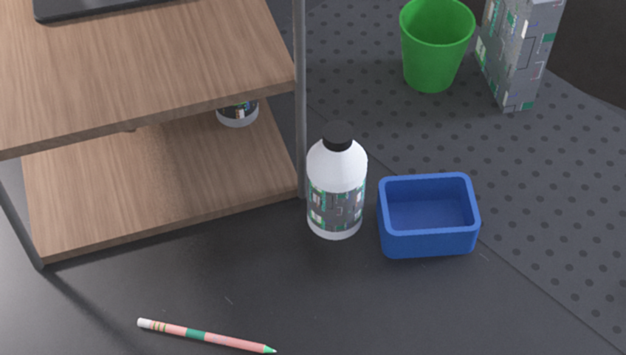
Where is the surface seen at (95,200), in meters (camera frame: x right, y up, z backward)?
(-0.237, -0.025, -0.868)

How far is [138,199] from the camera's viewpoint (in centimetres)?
86.9

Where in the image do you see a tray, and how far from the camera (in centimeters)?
(427, 211), 87.1 centimeters

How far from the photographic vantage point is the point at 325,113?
0.963m

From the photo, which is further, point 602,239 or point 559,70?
point 559,70

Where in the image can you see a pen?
[204,336]

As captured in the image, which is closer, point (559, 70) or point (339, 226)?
point (339, 226)

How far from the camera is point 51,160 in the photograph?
902 mm

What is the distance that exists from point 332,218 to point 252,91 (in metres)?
0.168

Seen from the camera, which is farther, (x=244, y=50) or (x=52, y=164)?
(x=52, y=164)

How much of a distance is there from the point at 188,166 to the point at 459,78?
358mm

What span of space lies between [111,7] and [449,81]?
416mm

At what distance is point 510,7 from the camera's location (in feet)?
2.907

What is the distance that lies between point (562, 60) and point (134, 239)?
786mm

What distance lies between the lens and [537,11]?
83.7 cm

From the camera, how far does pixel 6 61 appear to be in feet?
2.484

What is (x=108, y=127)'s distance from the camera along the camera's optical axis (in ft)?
2.337

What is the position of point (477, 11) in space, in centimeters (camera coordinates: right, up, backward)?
(27.5, 27.6, -132.6)

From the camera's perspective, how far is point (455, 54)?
924 mm
